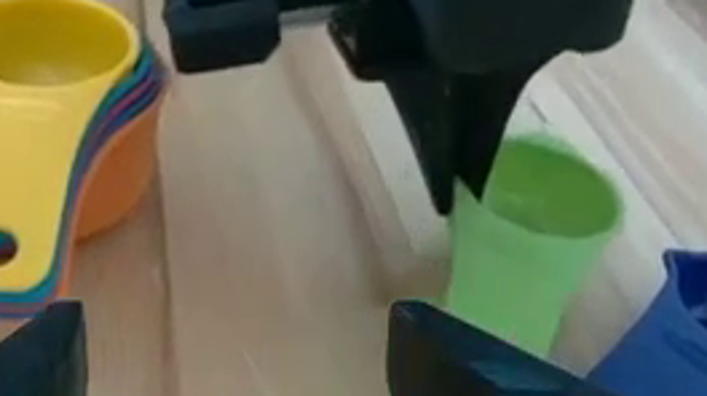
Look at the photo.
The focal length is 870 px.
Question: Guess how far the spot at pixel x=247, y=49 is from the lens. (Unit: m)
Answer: I'd say 0.267 m.

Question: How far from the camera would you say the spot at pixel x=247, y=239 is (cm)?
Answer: Looks like 32.3 cm.

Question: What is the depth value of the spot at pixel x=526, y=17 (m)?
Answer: Around 0.223 m.

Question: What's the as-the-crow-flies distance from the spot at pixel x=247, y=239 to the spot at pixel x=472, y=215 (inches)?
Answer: My estimate is 3.2 in.

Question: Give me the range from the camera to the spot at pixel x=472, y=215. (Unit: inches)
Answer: 11.9 in.

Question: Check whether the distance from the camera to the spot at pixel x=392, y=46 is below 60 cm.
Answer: Yes.

